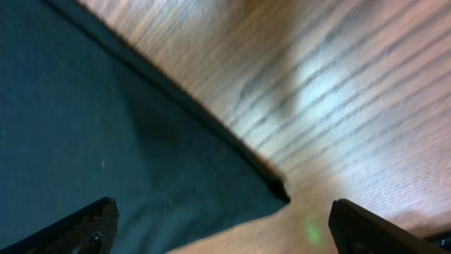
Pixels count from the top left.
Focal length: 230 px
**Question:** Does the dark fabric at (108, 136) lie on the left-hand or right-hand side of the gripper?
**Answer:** left

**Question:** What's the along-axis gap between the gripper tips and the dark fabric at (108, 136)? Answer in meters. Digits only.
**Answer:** 0.044

